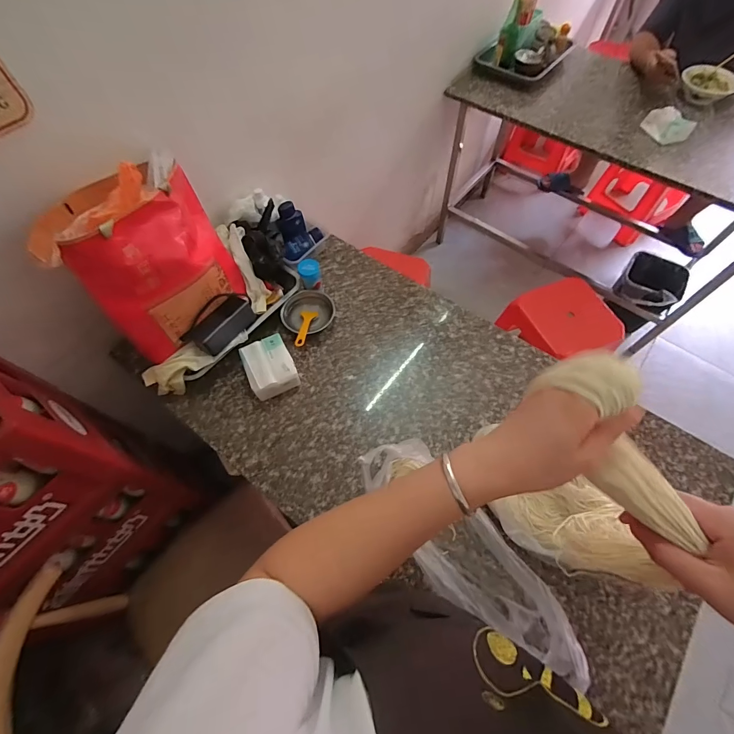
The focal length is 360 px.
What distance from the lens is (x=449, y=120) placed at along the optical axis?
1425 mm

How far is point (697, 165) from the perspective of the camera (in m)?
1.10

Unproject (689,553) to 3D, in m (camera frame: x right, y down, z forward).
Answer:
(0.234, 0.135, 0.264)

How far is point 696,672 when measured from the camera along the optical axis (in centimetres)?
112.7

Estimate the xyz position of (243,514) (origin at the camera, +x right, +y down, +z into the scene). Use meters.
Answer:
(-0.380, 0.453, 1.115)

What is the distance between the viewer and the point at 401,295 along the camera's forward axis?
88.9cm

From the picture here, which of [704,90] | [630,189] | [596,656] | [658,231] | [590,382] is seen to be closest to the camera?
[590,382]

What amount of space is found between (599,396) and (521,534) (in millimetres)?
408

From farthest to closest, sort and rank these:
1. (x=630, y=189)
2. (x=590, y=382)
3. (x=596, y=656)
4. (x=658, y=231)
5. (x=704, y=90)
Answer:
1. (x=630, y=189)
2. (x=658, y=231)
3. (x=704, y=90)
4. (x=596, y=656)
5. (x=590, y=382)

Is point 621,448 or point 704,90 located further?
point 704,90

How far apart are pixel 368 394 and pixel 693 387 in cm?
143.1

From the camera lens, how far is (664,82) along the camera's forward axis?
1246 mm

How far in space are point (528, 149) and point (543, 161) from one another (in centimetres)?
12.0

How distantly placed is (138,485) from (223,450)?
42.3 cm

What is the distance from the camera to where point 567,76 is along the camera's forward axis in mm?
1343

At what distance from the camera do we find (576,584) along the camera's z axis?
0.61 meters

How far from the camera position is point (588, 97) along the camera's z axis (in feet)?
4.15

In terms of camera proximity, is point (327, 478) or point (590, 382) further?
point (327, 478)

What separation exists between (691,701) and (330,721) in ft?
5.28

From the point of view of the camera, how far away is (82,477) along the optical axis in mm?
605

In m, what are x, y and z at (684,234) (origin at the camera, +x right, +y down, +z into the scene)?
(1.399, -0.581, 1.603)

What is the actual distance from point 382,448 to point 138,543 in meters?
0.81

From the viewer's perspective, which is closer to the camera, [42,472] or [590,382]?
[590,382]
